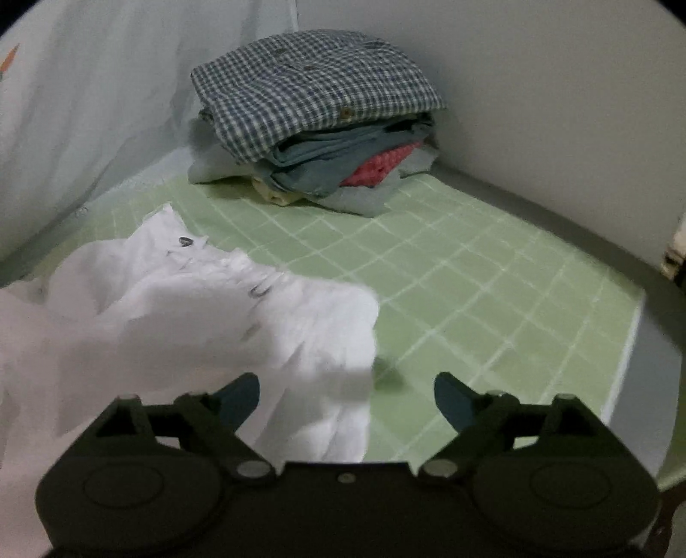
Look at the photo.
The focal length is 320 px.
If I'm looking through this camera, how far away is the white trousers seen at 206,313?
About 0.230m

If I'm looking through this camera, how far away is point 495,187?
About 0.362m

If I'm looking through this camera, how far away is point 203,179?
About 0.426m

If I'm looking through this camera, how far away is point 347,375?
About 0.194m

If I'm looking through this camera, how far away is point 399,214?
About 0.322m

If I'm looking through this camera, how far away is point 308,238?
About 0.300m

